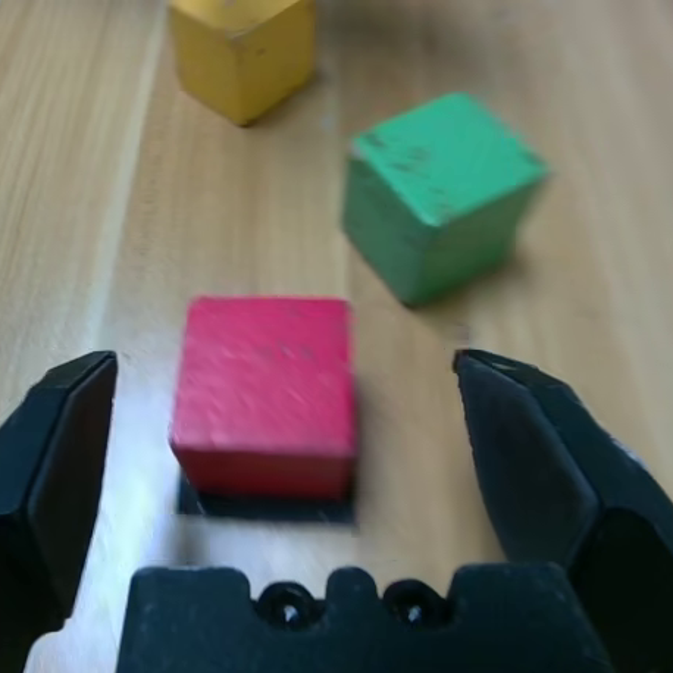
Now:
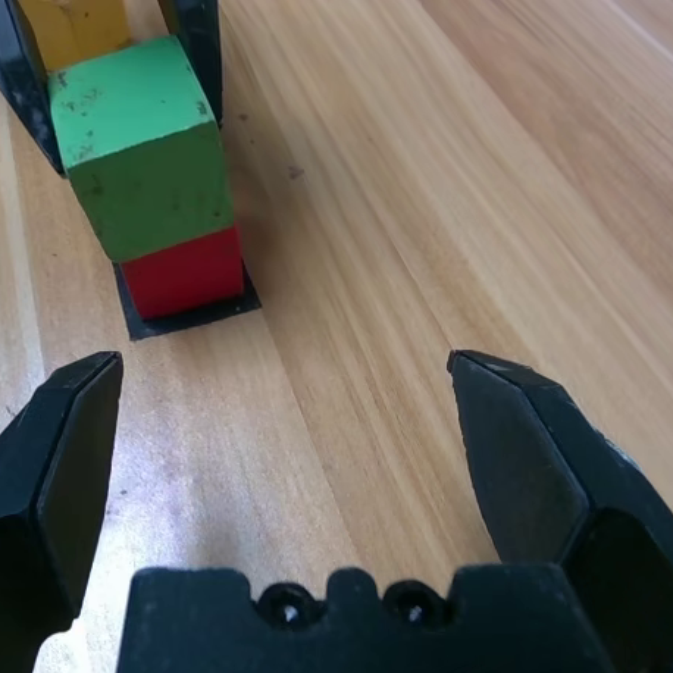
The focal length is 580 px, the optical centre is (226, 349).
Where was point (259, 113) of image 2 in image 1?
hidden
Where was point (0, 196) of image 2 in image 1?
[96, 254]
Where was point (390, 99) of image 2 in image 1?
[636, 254]
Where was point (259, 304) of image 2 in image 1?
[357, 521]
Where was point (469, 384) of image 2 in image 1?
on the gripper
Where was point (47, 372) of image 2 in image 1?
hidden
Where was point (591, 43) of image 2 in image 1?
out of view
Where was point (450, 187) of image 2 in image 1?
out of view
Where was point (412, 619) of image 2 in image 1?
on the gripper
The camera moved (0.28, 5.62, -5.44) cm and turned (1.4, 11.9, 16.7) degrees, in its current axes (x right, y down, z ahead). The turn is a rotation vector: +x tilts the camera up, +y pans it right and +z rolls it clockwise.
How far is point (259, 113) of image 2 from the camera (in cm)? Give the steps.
In image 1: hidden, so can't triangulate
Depth: about 25.4 cm
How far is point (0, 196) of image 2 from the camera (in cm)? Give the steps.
In image 1: (96, 254)
Lens distortion: small
With the camera's turn undone = (96, 254) rotated by (-1.4, -11.9, -16.7) degrees = (-59, 324)
Disparity in y = 324 - 196 = 128 px
Pixels from centre = 324 - 349 = -25 px
Depth = (focal length * move down - pixels from centre * move ahead) / disparity = (580 * 5.62 - (-25) * (-5.44)) / 128 = (3259.6 - 136) / 128 = 3123.6 / 128 = 24.4 cm
